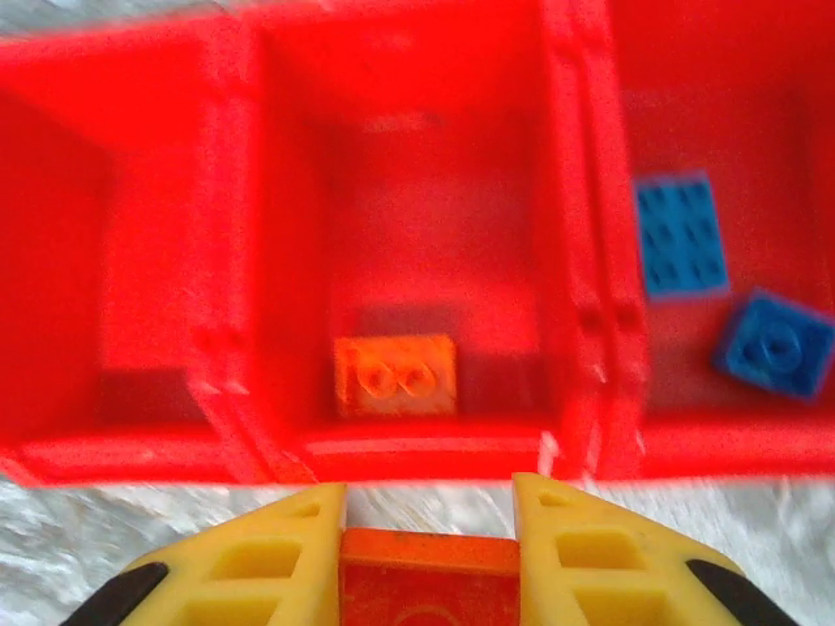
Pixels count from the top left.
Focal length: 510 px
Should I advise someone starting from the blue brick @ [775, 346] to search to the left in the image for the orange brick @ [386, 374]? Yes.
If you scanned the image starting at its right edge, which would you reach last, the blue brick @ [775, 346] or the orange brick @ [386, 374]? The orange brick.
